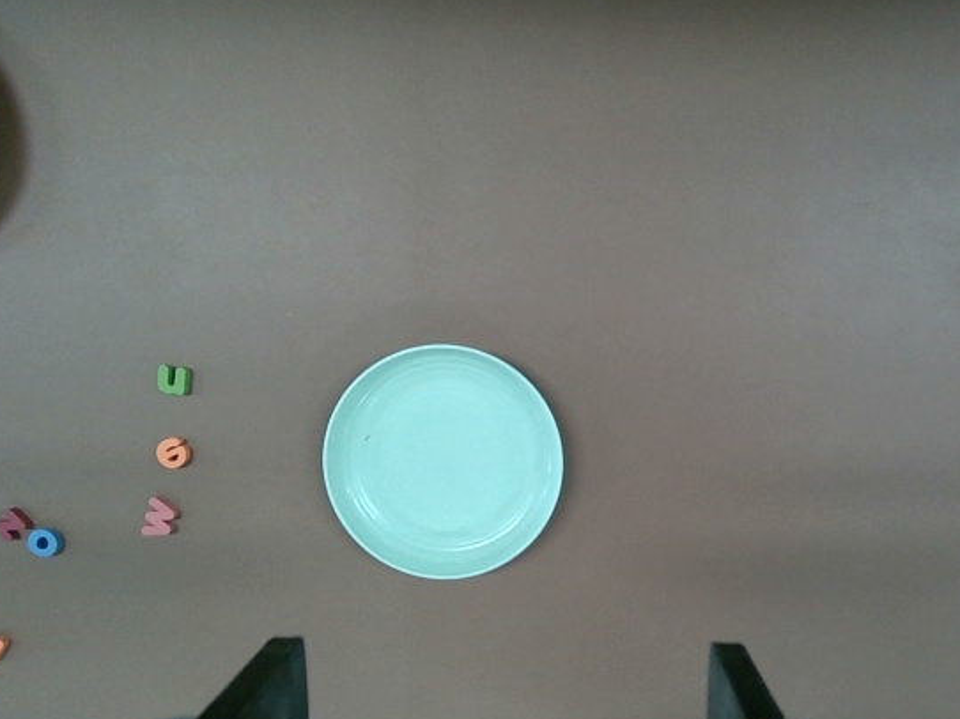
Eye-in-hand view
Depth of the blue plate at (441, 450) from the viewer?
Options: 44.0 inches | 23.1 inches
23.1 inches
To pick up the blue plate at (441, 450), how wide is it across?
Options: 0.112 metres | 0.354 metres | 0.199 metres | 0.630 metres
0.199 metres
